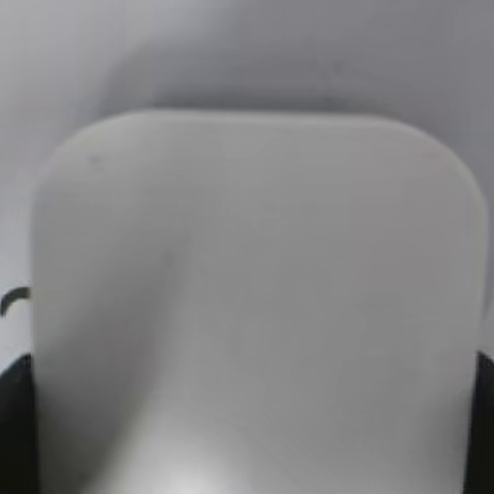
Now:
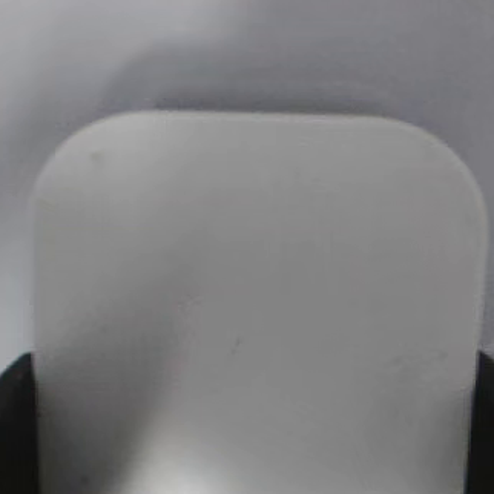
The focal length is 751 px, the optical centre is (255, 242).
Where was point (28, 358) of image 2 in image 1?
on the gripper
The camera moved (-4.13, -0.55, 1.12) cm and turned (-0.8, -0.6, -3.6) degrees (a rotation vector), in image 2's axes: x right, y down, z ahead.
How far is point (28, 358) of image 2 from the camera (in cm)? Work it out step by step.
Match in image 1: it moves with the camera, so can't triangulate
Depth ≈ 11.2 cm
